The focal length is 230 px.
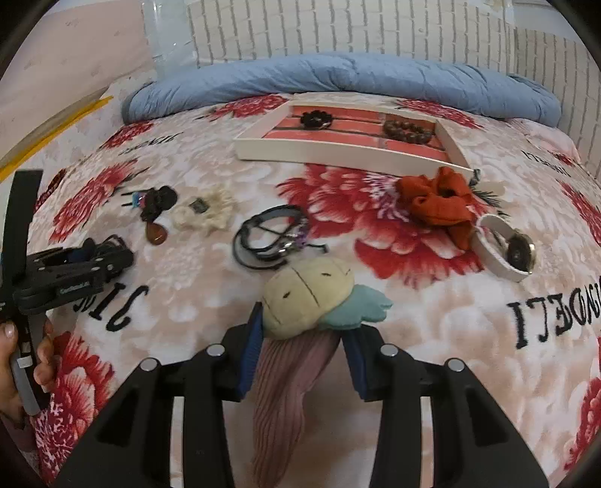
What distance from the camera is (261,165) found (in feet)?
0.994

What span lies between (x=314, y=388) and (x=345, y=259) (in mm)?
103

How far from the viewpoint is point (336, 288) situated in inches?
3.99

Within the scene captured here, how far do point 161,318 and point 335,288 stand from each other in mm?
144

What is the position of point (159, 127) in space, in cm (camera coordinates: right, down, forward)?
(-50.2, -42.2, 62.8)

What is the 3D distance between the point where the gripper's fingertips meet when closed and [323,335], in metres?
0.033

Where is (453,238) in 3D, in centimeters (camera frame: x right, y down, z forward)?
(14.8, -0.8, 19.1)

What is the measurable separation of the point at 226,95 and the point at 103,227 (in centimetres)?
66.4

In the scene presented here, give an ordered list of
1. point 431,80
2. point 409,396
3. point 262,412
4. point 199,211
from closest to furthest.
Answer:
point 409,396 → point 262,412 → point 199,211 → point 431,80

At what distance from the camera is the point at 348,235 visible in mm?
204

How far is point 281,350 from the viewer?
0.100 metres

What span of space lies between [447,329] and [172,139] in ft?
2.034

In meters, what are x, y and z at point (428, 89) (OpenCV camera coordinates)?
(0.432, -0.532, 0.563)

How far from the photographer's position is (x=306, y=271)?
0.109m

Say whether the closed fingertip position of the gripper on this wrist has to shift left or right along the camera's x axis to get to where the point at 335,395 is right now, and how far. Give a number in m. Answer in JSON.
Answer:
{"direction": "right", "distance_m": 0.019}

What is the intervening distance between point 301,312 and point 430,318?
0.349 ft

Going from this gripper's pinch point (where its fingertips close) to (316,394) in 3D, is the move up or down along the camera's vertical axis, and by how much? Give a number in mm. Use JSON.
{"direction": "down", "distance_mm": 50}

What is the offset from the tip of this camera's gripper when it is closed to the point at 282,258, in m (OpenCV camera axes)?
(-0.016, -0.027, 0.059)

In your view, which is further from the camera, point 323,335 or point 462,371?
point 323,335

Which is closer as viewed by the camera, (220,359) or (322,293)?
(220,359)

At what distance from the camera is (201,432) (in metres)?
0.039

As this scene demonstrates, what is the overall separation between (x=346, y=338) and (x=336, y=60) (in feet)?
2.821

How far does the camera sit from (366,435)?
93 mm

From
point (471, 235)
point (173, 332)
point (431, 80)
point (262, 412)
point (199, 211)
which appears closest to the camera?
point (262, 412)

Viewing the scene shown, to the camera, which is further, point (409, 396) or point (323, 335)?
point (323, 335)

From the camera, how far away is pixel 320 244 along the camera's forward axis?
199 millimetres

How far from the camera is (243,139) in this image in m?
0.292
